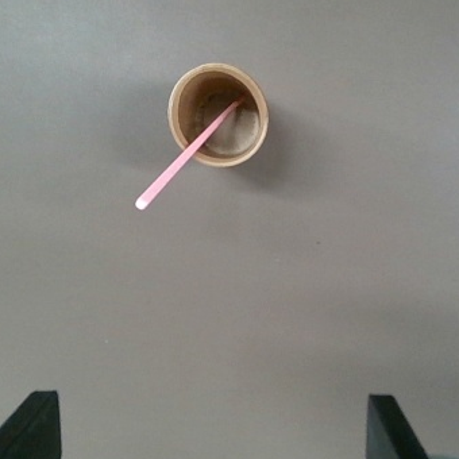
**On a round trip from its current spot to the pink chopstick located at [161, 181] and back, does the gripper's return leg head left in the camera view?**
no

**Turn the image a quarter turn counterclockwise. Which of the tan cup located at [203, 83] or the pink chopstick located at [161, 181] would then be further left?**
the tan cup

